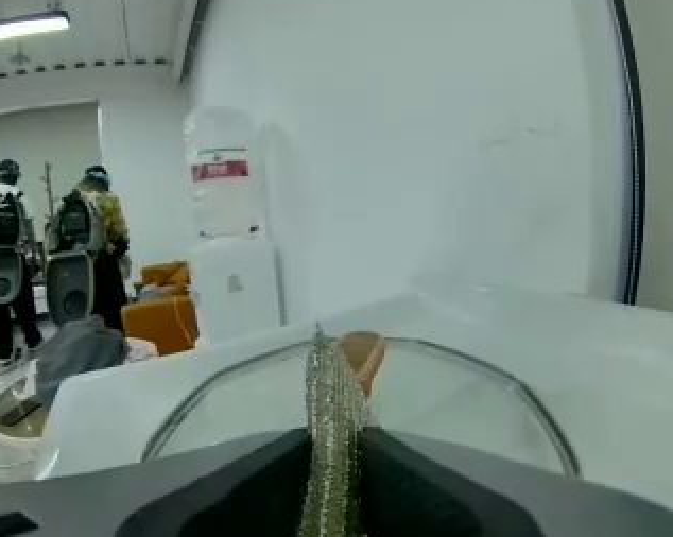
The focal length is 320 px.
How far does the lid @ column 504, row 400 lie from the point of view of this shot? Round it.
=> Approx. 24 cm.
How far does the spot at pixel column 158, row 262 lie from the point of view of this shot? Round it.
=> Approx. 391 cm.
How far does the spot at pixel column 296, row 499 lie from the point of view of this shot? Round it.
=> Approx. 9 cm.
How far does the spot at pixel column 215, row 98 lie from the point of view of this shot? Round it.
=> Approx. 206 cm.
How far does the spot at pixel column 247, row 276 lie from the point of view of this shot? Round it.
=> Approx. 116 cm.
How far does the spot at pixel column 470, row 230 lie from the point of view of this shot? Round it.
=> Approx. 46 cm.
